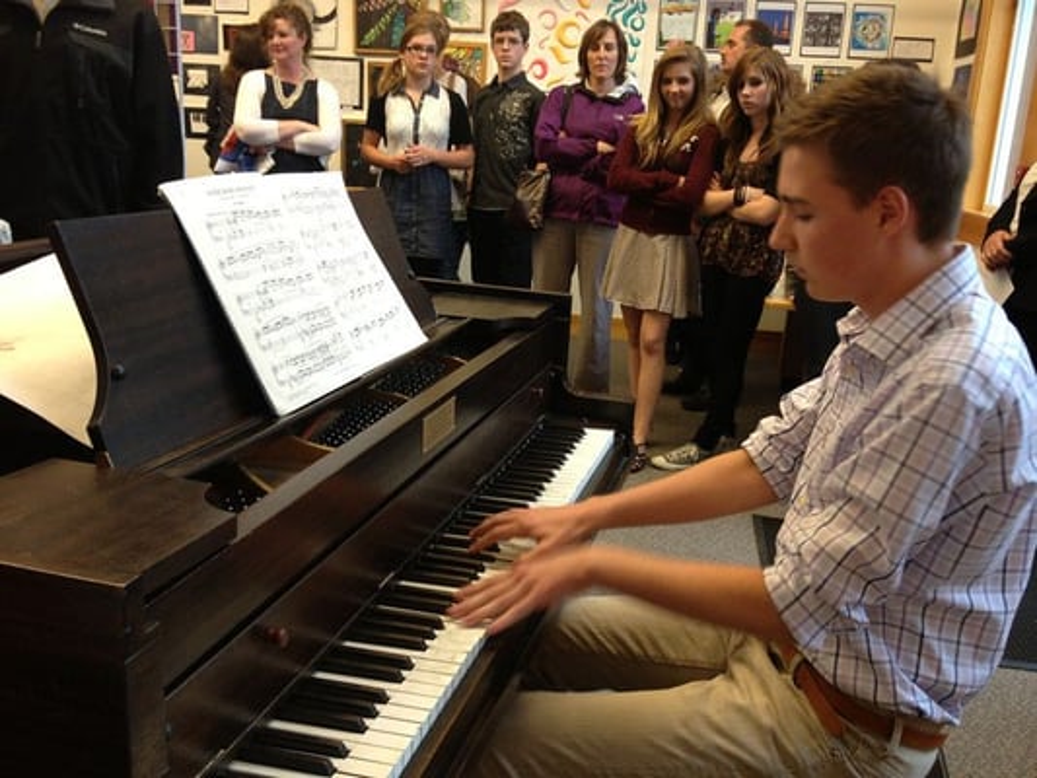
sensor-to-sheet music at (294,279) distance: 1.61 m
sensor-to-spot at pixel (341,247) distance: 1.72 m
sensor-to-spot at pixel (285,228) distance: 1.63 m
sensor-to-black piano key at (298,742) distance: 1.39 m
sensor-to-spot at pixel (119,294) distance: 1.46 m
